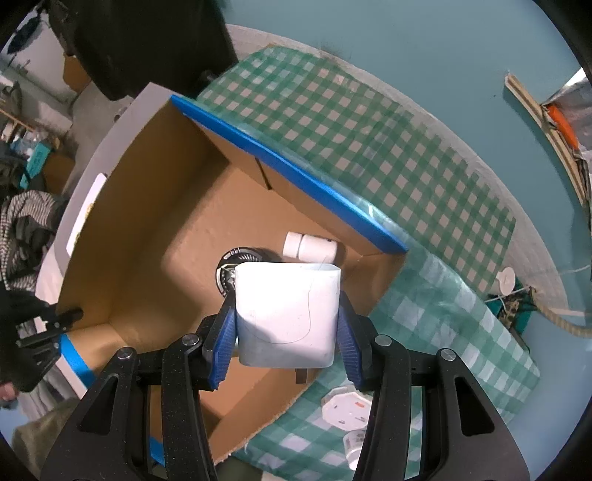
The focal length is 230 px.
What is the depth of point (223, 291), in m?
0.211
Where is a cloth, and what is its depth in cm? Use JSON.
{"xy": [352, 130], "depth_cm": 59.2}
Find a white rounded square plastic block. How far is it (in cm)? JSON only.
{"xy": [287, 315], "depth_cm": 10.1}
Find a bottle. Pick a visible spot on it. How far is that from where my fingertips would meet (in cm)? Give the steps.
Where the fingertips would meet: pixel (288, 302), depth ≈ 12.9 cm
Bottle: pixel (310, 246), depth ≈ 21.0 cm
Ahead = object depth - fingertip depth = 21.0 - 12.9 = 8.1 cm
Right of the fingertips ≈ 2.1 cm
Down from the fingertips ≈ -3.0 cm
Total distance = √(ahead² + right² + down²) = √(8.1² + 2.1² + (-3.0)²) = 8.9 cm
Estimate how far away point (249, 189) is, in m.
0.248
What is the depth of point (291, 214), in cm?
24.2
